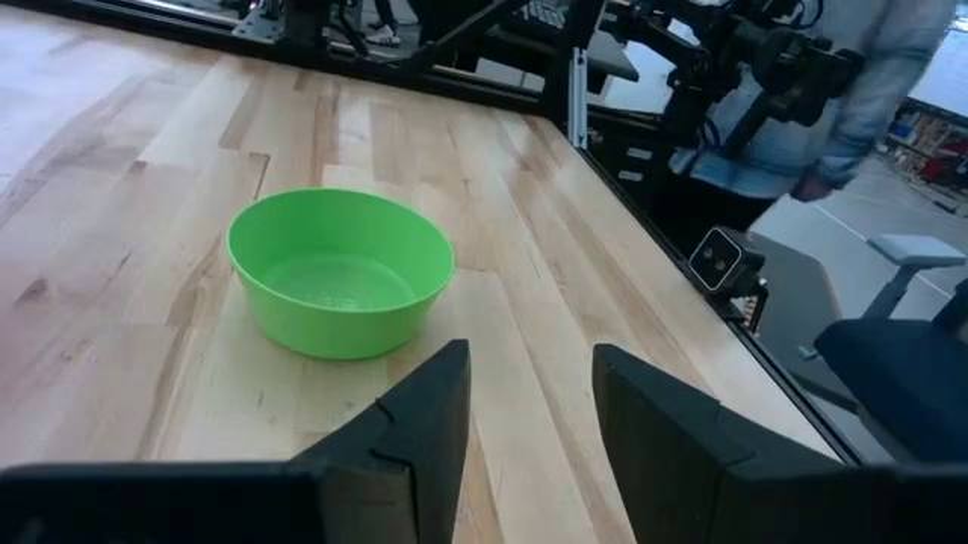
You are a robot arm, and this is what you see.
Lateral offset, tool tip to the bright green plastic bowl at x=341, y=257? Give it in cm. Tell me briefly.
Best guess: 10.6 cm left.
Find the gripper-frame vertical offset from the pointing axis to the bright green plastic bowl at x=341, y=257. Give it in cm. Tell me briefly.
Move the gripper 4.0 cm down.
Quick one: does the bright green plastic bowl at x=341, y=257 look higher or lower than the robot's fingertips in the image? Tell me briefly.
The bright green plastic bowl at x=341, y=257 is higher in the image.
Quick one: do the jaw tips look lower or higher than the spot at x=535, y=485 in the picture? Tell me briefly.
In the picture, the jaw tips appear higher than the spot at x=535, y=485.
